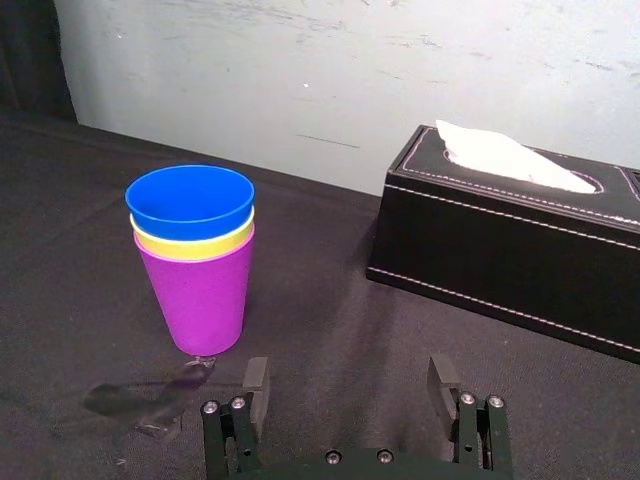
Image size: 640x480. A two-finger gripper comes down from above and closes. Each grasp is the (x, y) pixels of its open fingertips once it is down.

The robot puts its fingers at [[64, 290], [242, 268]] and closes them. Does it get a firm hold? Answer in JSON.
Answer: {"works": false, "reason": "finger_hits_object"}

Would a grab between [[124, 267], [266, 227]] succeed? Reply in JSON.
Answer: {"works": true}

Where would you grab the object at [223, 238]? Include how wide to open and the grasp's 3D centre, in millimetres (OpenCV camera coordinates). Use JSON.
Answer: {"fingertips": [[112, 246], [272, 231]], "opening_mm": 86, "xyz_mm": [-71, -4, 219]}

